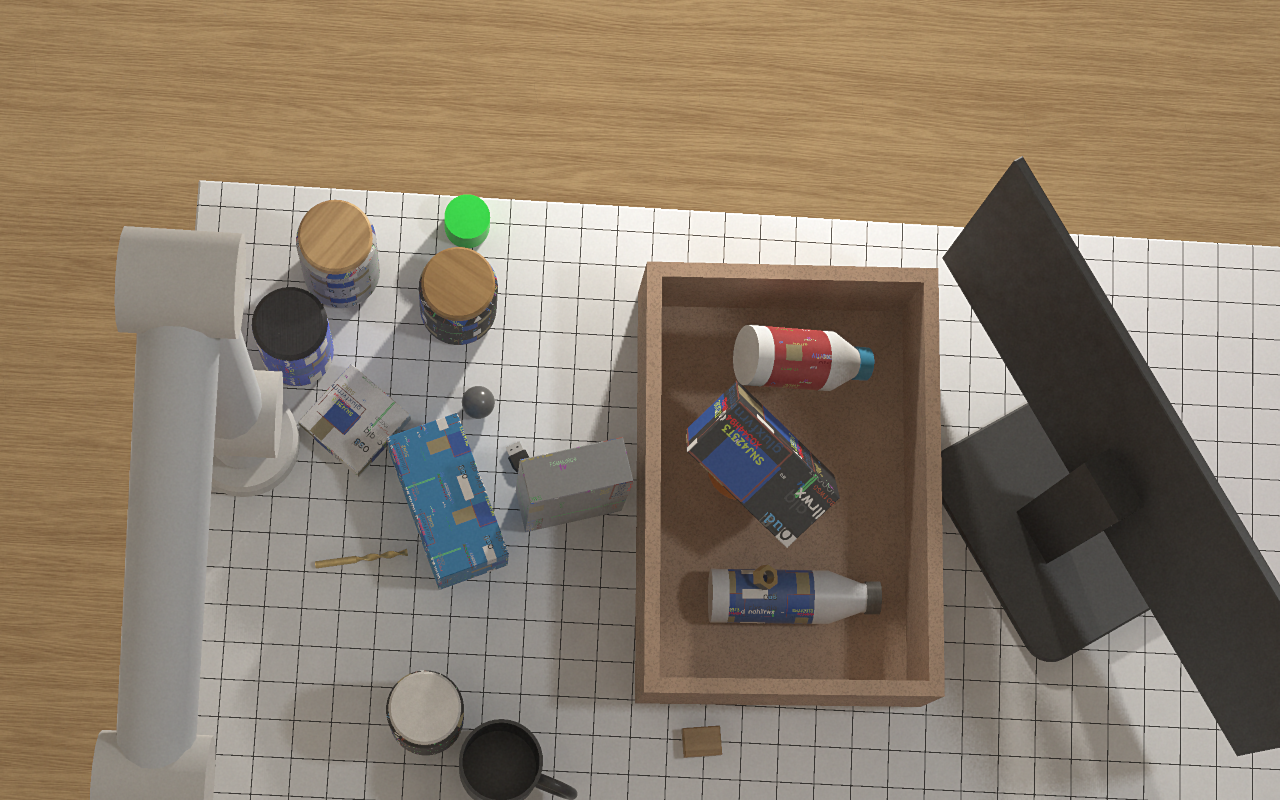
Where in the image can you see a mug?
(505, 764)

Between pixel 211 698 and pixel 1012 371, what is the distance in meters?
0.767

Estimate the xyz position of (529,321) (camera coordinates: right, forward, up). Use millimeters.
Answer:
(-102, 2449, 72)

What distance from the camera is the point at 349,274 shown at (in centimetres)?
232.2

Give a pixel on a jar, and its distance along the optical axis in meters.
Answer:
(338, 253), 2.306 meters

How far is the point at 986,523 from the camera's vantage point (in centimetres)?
243.1

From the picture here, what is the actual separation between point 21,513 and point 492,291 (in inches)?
45.22

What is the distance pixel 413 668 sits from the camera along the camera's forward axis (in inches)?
93.73

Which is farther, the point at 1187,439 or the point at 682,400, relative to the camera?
the point at 682,400

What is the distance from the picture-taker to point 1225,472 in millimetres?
2466

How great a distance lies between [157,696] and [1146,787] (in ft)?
3.161

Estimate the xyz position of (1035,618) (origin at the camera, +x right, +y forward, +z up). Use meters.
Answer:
(0.361, 2.418, -0.199)

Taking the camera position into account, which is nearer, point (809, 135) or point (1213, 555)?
point (1213, 555)

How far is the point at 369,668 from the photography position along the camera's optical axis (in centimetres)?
237.8

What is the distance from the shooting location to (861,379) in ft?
7.774

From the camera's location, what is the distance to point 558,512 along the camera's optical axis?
7.655 feet

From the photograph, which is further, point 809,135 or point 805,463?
point 809,135

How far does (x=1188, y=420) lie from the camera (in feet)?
8.114

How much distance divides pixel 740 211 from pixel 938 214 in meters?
0.257
